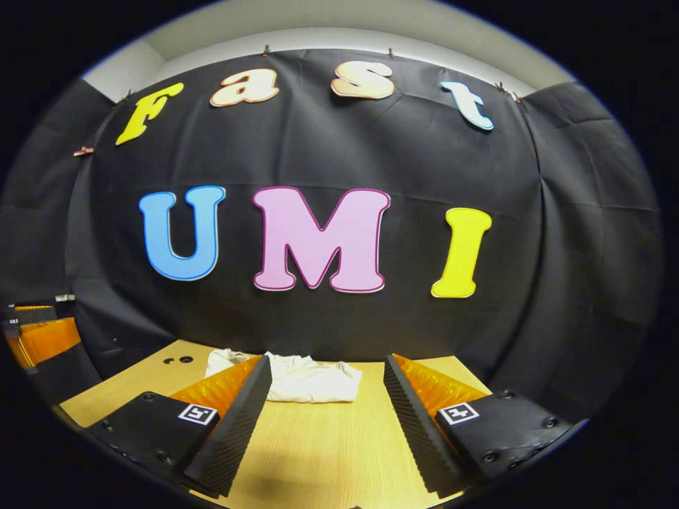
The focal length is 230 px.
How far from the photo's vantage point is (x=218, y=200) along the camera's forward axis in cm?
45.7

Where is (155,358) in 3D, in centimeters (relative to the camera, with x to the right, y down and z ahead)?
(-56.9, 36.9, 46.2)

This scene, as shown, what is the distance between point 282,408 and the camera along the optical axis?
1.253 ft

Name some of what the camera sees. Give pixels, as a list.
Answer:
- table (321, 445)

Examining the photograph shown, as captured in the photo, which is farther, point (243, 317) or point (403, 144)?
point (243, 317)

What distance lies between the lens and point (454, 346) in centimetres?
59.9

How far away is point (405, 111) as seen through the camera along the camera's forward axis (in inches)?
16.89

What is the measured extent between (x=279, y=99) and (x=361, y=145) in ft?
0.78

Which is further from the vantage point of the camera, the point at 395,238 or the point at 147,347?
the point at 147,347

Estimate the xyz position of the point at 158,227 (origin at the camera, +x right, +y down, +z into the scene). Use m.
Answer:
(-0.481, -0.086, 0.463)

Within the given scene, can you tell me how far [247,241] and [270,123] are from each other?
1.045ft

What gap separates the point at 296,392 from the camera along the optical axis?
1.327 feet

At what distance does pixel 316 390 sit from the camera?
16.25 inches

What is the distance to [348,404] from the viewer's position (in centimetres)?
41.3

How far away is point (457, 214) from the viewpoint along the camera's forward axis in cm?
48.8

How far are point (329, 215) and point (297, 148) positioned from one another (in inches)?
7.36

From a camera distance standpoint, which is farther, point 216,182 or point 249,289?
point 249,289

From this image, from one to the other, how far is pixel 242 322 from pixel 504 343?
2.925ft
